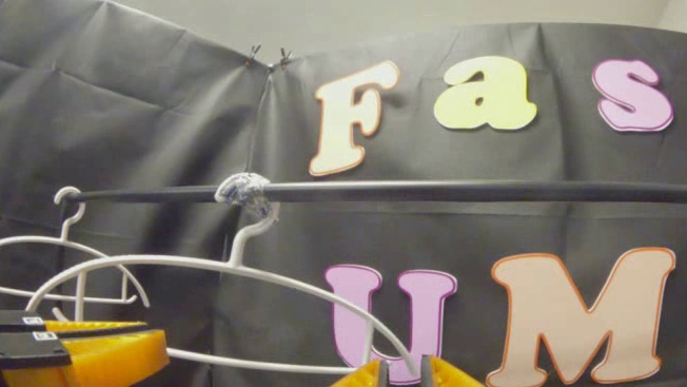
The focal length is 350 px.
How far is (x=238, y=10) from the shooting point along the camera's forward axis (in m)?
1.27

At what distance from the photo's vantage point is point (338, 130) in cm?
89.2

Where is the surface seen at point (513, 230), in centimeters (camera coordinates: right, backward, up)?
(31.6, -56.6, -7.6)

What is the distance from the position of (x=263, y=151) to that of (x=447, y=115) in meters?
0.56

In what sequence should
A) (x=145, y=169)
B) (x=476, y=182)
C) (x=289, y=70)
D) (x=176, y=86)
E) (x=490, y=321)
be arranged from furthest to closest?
(x=289, y=70)
(x=176, y=86)
(x=145, y=169)
(x=490, y=321)
(x=476, y=182)

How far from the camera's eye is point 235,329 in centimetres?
78.0

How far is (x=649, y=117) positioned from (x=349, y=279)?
813 mm

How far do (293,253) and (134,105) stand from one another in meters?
0.63

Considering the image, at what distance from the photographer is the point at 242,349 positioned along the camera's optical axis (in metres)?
0.75

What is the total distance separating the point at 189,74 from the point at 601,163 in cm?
115.0

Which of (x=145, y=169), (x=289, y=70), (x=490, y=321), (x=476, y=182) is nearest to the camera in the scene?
(x=476, y=182)

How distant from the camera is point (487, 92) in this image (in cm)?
72.4

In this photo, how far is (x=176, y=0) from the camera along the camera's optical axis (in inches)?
49.86

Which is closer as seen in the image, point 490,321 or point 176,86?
point 490,321

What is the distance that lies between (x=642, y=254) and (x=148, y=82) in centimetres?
127.0

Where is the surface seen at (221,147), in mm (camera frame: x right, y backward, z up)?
(-367, -953, 159)

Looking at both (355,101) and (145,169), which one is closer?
(145,169)

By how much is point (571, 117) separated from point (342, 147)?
22.24 inches

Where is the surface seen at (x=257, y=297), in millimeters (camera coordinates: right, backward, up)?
(-225, -794, -291)

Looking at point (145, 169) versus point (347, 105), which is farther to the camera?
point (347, 105)

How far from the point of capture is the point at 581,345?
0.43 meters

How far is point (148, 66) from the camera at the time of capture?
81.4 centimetres

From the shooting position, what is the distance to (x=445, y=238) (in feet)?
2.07
